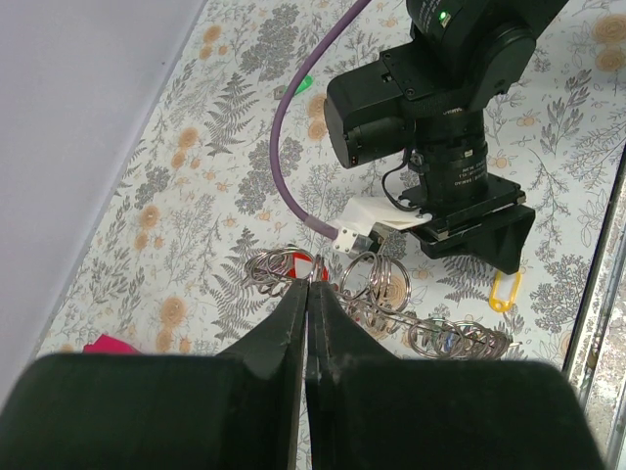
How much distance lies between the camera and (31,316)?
64.0cm

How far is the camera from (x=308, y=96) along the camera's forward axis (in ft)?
1.852

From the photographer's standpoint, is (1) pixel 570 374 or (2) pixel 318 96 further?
(2) pixel 318 96

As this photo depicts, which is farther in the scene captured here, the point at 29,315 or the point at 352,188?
the point at 29,315

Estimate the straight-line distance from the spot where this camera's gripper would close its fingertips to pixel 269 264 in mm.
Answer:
353

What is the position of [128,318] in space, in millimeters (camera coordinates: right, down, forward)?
(-285, 119, 575)

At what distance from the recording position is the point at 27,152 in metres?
0.571

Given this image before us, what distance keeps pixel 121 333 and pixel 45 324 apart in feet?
0.610

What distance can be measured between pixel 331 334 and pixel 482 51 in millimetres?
214

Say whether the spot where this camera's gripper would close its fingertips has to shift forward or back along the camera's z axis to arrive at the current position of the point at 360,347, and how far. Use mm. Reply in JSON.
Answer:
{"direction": "back", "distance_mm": 68}

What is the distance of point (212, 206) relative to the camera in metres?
0.574

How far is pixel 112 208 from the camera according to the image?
66.2 centimetres

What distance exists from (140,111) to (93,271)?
30.5 cm

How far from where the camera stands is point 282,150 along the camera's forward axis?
1.819 ft

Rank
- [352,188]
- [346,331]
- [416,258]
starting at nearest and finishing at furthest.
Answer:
[346,331] < [416,258] < [352,188]

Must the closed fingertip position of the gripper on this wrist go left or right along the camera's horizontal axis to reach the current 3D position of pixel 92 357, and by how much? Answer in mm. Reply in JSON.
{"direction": "left", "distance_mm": 16}

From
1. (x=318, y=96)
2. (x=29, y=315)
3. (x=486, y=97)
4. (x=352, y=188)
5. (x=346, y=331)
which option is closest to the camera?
(x=346, y=331)

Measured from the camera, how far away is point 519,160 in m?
0.423

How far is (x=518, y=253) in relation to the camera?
35.7 cm

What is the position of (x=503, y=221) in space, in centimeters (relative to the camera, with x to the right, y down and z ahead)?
(15.6, -1.5, 31.5)

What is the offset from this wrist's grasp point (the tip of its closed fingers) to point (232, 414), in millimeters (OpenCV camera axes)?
(-3, -3, -116)

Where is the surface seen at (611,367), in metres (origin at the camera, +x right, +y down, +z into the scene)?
(0.269, 0.116, 0.341)

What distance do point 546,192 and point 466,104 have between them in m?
0.207

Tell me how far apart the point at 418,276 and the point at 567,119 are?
0.239 metres

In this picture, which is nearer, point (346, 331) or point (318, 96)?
point (346, 331)

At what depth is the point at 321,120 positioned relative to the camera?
0.543m

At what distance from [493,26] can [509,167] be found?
9.55 inches
